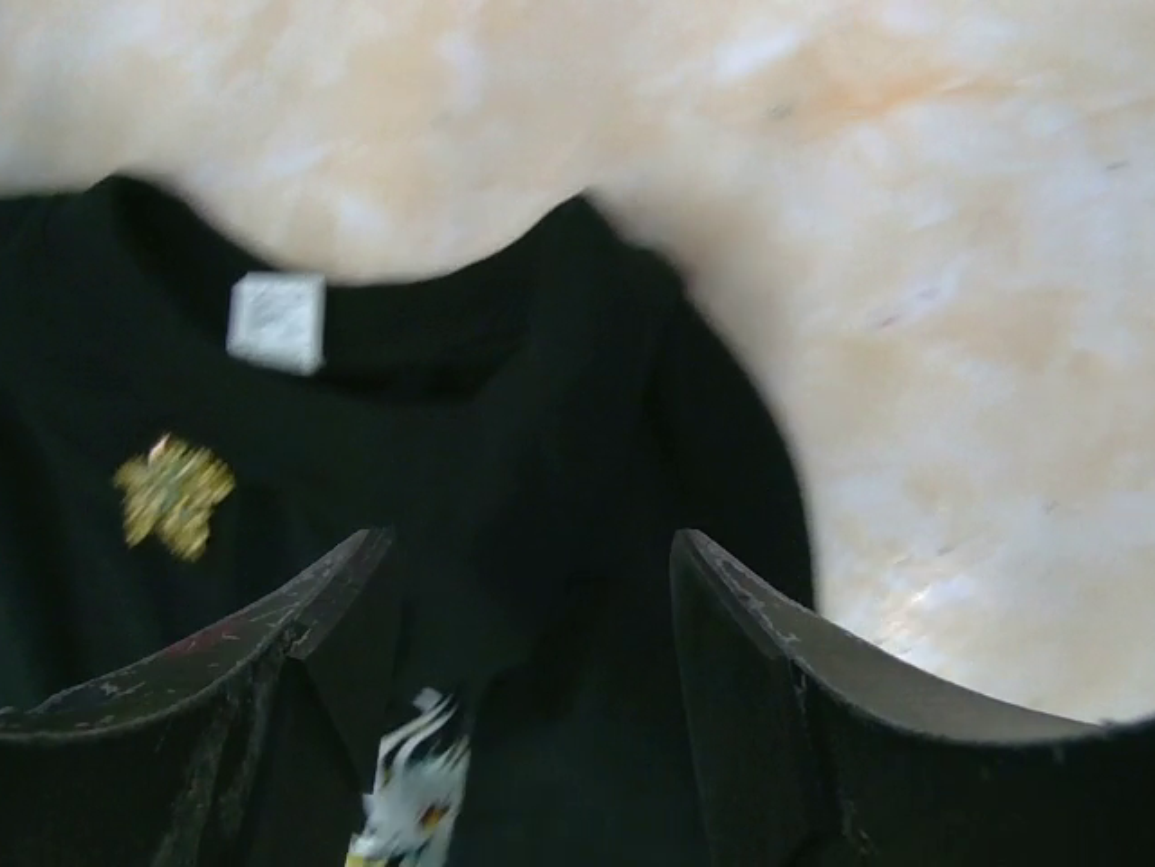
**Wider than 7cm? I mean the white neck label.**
no

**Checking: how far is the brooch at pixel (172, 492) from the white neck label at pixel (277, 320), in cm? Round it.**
8

